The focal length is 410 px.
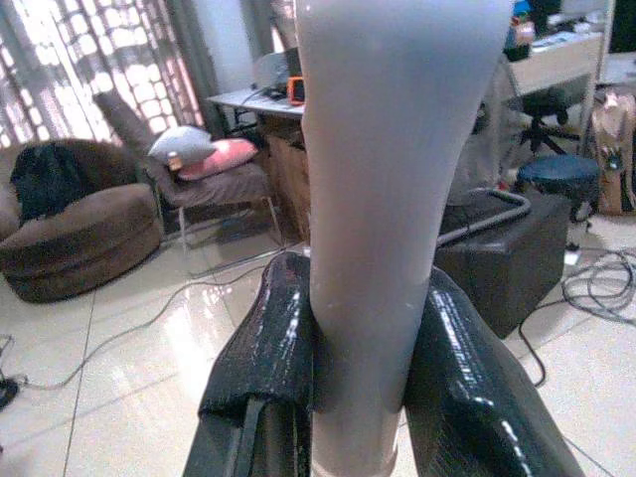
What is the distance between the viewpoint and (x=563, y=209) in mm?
1100

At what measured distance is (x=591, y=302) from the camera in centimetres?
111.1

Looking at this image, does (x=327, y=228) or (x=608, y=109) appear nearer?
(x=327, y=228)

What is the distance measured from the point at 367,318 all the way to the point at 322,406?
0.97 inches

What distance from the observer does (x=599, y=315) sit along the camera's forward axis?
3.502 feet

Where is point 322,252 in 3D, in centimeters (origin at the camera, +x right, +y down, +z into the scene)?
(0.0, 0.2, 6.5)

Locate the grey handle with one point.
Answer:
(383,199)

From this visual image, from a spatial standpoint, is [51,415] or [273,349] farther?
[51,415]

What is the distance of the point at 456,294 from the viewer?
0.084 m

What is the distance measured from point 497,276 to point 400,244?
1008 millimetres

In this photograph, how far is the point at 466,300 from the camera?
0.293ft

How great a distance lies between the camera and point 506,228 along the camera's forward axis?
3.321 ft

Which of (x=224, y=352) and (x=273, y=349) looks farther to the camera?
(x=224, y=352)

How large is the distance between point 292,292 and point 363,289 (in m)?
0.013

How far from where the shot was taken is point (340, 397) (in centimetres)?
7.5

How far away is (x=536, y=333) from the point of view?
3.450ft

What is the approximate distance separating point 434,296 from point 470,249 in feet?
3.156

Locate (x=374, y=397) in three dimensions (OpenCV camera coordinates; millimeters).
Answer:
(10, 29, 75)
